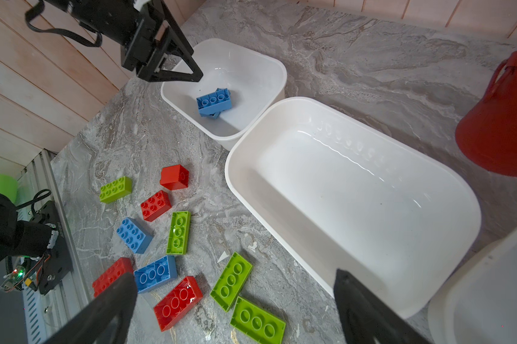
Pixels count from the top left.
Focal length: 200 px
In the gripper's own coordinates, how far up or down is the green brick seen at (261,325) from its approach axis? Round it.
Down 18 centimetres

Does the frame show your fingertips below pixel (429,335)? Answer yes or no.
No

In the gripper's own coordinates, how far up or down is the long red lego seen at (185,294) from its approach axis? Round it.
Down 20 centimetres

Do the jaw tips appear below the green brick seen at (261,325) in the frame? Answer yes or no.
No

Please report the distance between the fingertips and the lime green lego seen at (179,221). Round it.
28 centimetres

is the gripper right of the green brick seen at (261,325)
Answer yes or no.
No

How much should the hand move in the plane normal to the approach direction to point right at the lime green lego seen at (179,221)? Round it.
Left 10 centimetres; down 15 centimetres

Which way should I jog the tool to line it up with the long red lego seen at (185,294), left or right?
Left

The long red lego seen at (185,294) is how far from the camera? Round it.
29 centimetres

